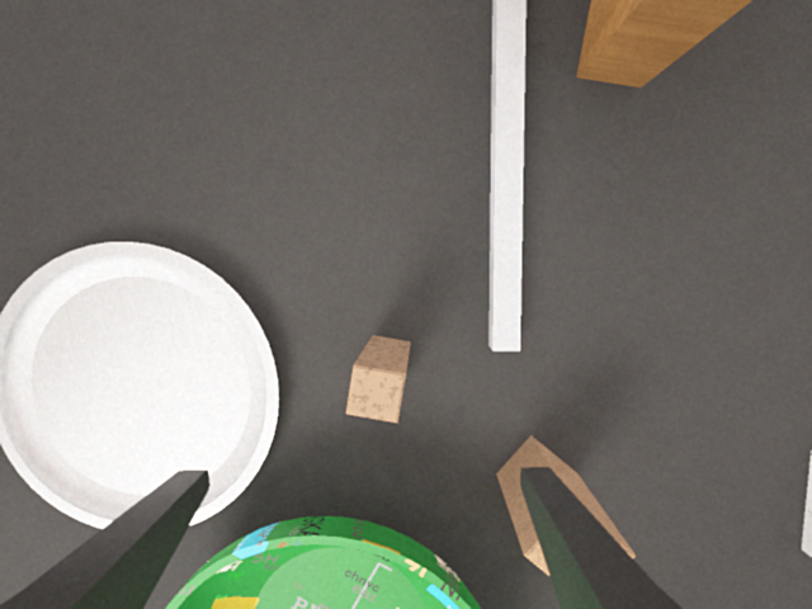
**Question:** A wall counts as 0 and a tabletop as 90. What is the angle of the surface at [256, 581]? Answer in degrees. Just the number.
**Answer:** 59

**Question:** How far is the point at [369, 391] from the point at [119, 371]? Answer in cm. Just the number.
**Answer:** 13.5

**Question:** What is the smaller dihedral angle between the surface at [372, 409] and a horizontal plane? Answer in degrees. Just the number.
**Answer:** 1

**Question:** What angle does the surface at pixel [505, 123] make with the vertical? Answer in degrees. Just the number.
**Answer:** 90

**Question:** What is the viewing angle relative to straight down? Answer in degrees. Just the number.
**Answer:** 6

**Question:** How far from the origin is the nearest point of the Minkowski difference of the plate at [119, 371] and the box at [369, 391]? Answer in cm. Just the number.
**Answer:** 3.9

